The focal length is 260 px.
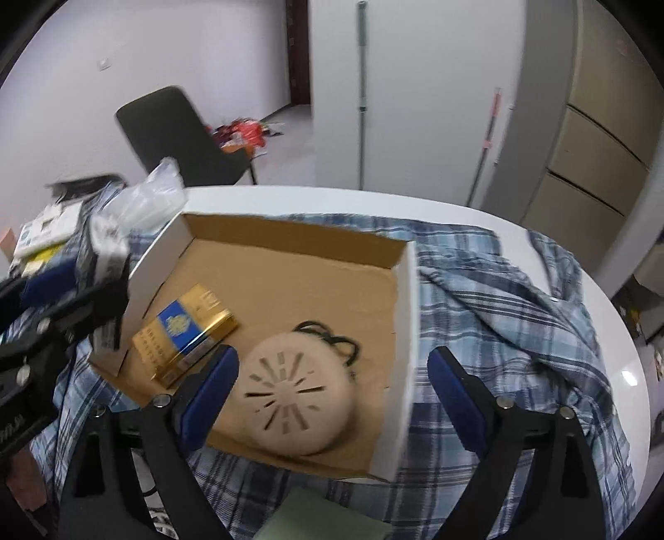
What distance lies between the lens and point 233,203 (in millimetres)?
323

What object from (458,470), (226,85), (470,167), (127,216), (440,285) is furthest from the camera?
(226,85)

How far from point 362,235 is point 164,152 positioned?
2.919 ft

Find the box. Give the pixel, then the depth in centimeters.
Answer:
(404, 332), 16.9 centimeters

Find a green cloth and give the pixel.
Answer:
[328,519]

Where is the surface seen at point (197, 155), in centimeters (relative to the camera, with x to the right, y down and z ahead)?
(-48.5, -44.3, 76.3)

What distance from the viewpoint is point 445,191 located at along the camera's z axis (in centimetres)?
120.0

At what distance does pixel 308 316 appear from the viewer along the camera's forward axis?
20.7 cm

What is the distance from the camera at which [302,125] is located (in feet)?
8.695

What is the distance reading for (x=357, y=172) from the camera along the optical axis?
4.139 ft

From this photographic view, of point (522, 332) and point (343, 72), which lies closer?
point (522, 332)

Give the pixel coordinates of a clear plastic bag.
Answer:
(145, 199)

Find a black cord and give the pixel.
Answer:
(351, 341)

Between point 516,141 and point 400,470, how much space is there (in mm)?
1190

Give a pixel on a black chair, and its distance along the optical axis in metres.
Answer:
(182, 133), 0.663 metres

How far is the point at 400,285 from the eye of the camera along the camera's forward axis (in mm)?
210

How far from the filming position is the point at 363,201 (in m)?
0.323

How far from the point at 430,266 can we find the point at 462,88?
42.85 inches

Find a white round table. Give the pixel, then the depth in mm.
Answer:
(472, 216), 312 mm

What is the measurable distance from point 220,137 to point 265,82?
1.461m

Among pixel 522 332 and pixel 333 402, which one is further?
pixel 522 332

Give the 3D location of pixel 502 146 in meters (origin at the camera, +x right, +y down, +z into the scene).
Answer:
(0.829, -0.632, 0.905)

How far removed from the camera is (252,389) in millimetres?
149
